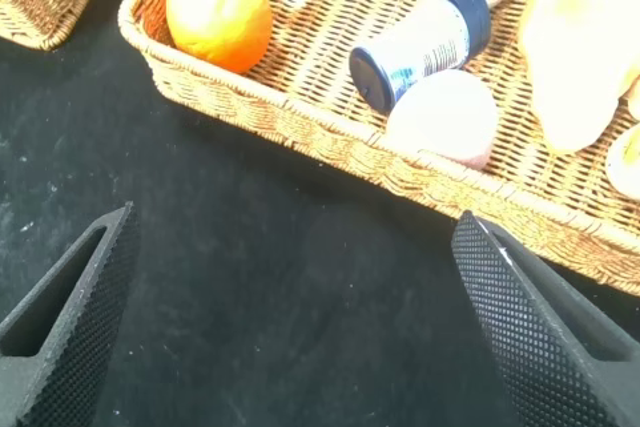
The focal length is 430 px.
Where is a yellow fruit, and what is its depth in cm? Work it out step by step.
Location: (218, 27)
Endpoints: (173, 36), (269, 36)
Size in pixels = 269 - 173 = 96 px
Actual size: about 6.4 cm
Depth = focal length * actual size / size in pixels = 430 * 6.4 / 96 = 28.7 cm
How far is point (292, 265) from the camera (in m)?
0.302
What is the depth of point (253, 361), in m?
0.291
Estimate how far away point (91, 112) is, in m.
0.349
